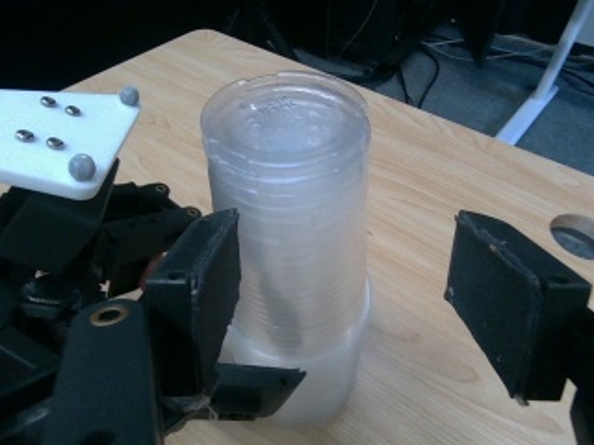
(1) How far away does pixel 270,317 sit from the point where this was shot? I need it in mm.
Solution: 150 millimeters
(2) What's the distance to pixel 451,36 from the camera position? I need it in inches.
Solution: 74.8 inches
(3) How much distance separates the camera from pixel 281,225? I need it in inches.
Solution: 4.7 inches
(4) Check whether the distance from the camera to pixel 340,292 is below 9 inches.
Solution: yep
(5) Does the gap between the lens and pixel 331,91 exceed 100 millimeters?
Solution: yep
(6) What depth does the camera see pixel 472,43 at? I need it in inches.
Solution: 61.3 inches
